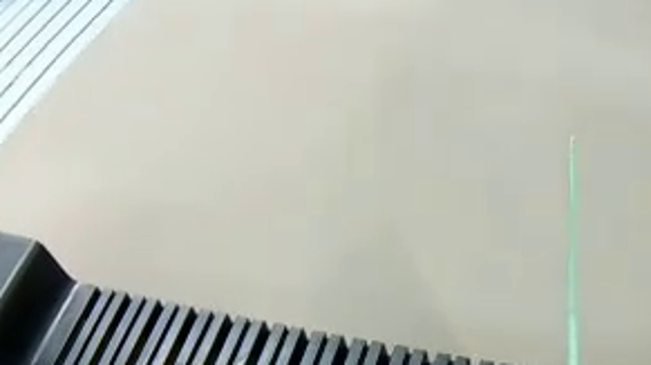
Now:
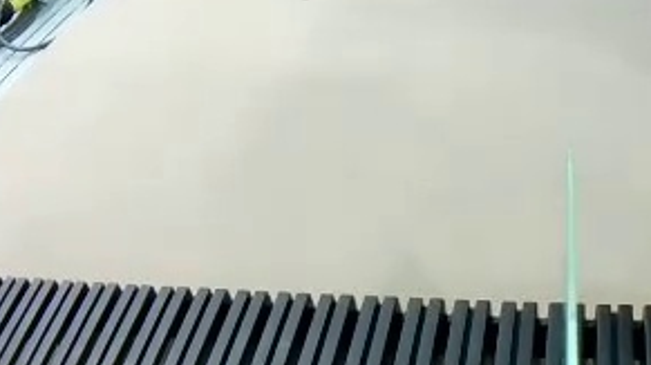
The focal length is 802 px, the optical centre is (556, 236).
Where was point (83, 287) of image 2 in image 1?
[187, 310]
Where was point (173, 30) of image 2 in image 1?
out of view
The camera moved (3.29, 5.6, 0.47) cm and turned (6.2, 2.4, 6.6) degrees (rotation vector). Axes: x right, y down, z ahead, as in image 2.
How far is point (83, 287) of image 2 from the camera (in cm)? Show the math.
Match in image 1: (187, 310)
Lens distortion: too large to triangulate
Estimated depth ≈ 27.1 cm
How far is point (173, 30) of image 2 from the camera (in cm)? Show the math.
Match in image 1: out of view, so can't triangulate
Estimated depth ≈ 47.3 cm
